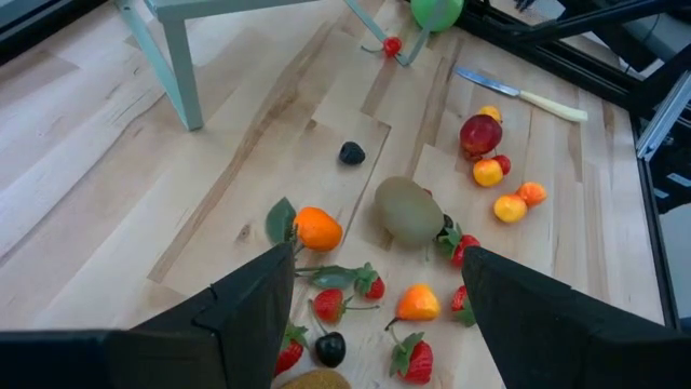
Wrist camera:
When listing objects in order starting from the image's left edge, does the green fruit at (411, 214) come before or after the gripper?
After.
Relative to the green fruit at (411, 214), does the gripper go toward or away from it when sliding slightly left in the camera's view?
Away from.
